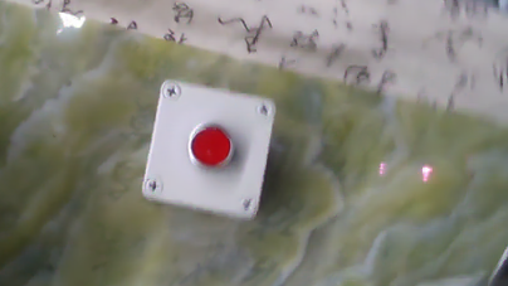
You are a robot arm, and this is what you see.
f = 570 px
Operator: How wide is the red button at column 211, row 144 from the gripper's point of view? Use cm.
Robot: 2.5
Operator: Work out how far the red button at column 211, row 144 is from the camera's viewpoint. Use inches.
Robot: 13.4
